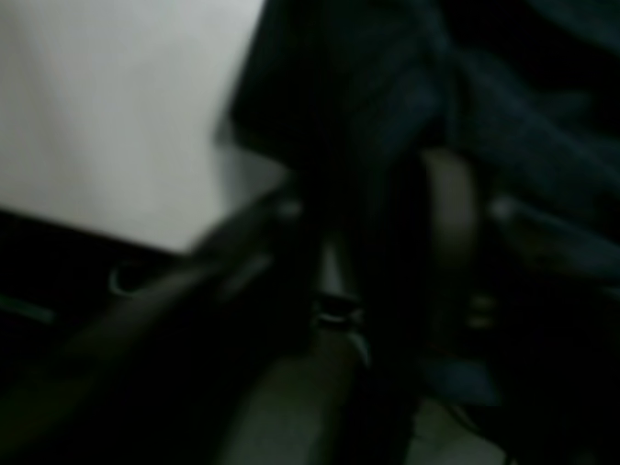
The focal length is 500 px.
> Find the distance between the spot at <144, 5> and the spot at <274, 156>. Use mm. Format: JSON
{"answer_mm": 41}
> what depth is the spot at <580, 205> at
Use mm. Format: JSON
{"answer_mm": 121}
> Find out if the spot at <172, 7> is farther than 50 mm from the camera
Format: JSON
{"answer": true}
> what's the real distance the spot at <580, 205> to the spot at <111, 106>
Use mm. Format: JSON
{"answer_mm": 113}
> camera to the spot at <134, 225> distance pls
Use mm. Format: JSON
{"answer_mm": 113}
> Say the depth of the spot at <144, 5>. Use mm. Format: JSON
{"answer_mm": 107}
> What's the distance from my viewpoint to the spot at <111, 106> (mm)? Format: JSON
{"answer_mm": 109}
